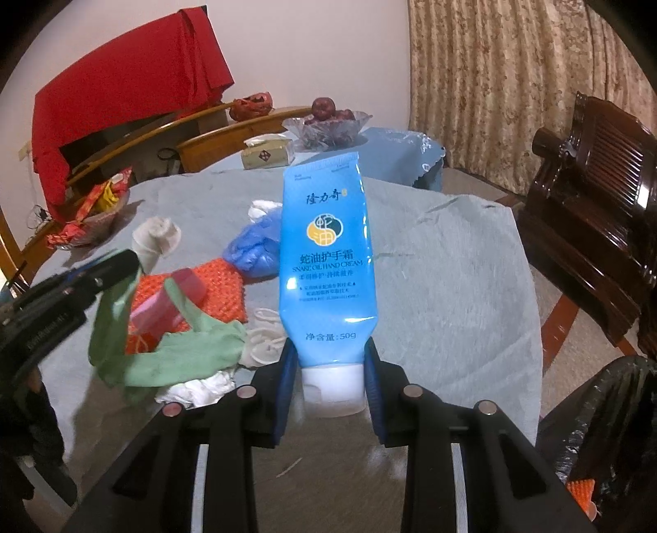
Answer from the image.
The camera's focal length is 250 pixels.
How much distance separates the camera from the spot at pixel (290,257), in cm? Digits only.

12

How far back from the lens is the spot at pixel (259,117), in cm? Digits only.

112

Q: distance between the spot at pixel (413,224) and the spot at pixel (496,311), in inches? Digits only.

6

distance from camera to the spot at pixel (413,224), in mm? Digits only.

304

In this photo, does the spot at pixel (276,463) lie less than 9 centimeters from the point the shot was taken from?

No.

